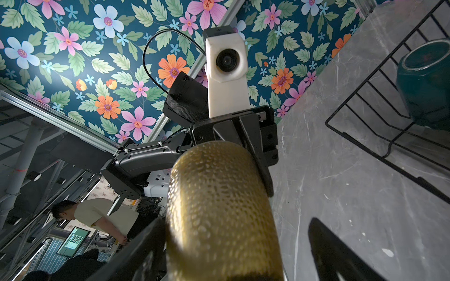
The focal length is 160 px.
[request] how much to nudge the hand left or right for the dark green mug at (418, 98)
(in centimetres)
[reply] right: 27.2 cm
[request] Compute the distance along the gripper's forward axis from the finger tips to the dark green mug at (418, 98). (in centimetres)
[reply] roughly 17.0 cm
